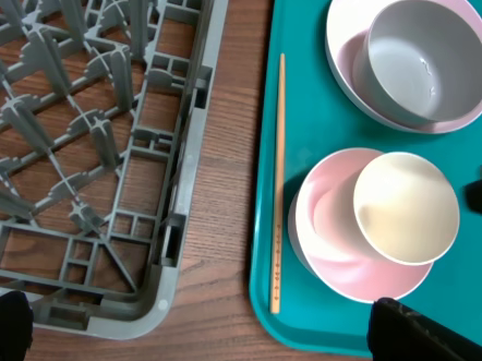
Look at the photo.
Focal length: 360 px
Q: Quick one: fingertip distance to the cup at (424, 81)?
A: 37.9 cm.
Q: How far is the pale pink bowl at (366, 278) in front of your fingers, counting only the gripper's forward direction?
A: 14.5 cm from the fingertips.
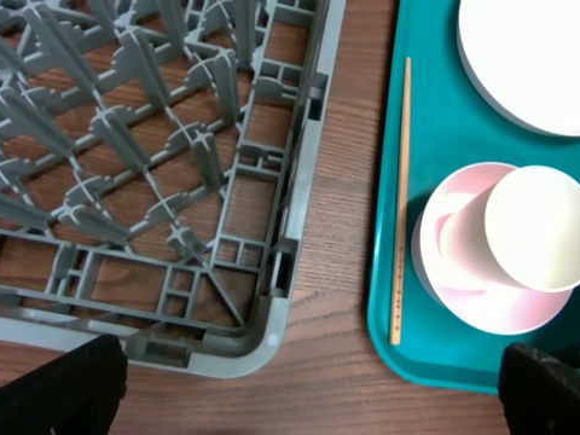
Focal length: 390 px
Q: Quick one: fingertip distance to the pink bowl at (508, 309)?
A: 23.0 cm.
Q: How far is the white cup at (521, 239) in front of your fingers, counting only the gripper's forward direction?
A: 12.9 cm from the fingertips.
